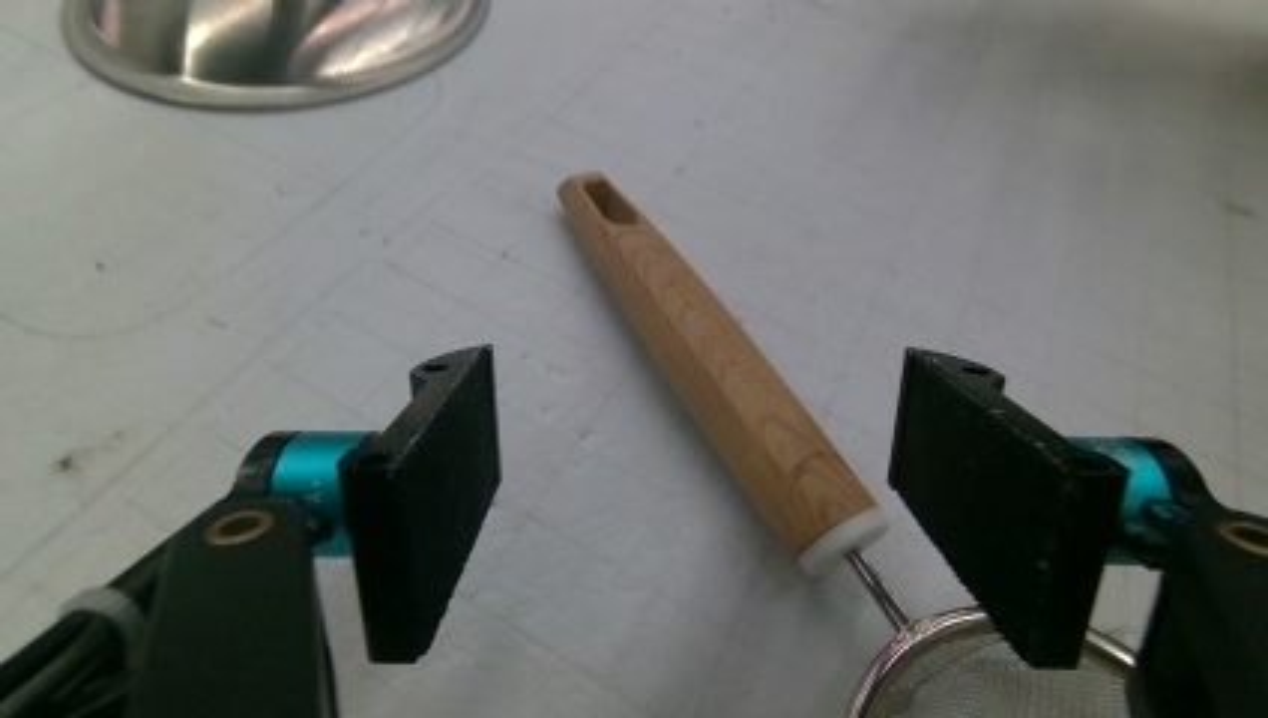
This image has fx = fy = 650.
**Guess how far the tapered wooden handle is from the lens. No need to be exact.**
approx. 6 inches

